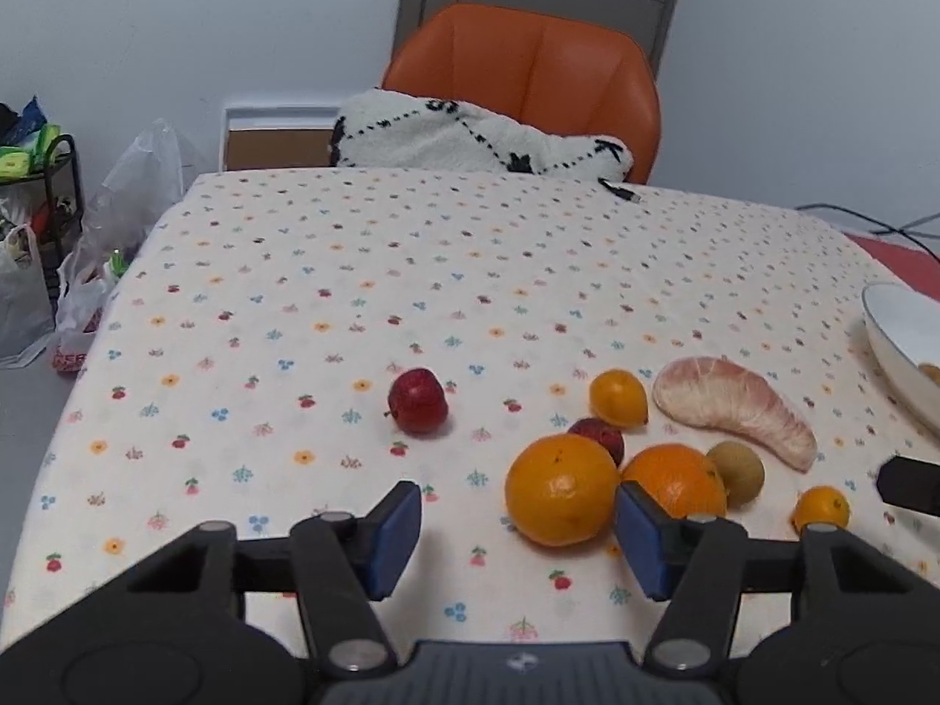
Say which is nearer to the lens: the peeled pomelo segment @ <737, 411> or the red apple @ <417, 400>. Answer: the red apple
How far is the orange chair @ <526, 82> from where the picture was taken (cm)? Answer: 89.9 centimetres
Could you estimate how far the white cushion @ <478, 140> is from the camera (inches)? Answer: 31.7 inches
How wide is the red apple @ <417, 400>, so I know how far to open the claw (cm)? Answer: 2.3 centimetres
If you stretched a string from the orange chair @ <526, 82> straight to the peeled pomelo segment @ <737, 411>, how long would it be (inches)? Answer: 32.9 inches
